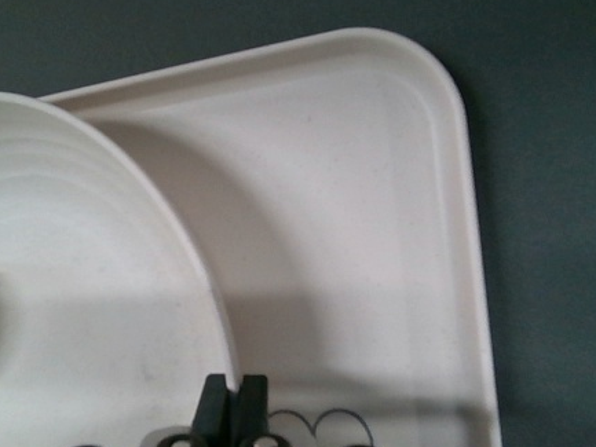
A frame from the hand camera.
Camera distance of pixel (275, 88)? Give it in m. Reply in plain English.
The camera is separated from pixel (275, 88) by 0.182 meters.
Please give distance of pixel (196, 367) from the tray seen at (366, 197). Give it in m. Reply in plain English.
The tray seen at (366, 197) lies at a distance from pixel (196, 367) of about 0.082 meters.
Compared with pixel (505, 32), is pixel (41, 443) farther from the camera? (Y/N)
Y
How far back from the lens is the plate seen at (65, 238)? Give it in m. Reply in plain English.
The range from the camera to the plate seen at (65, 238) is 0.192 meters.
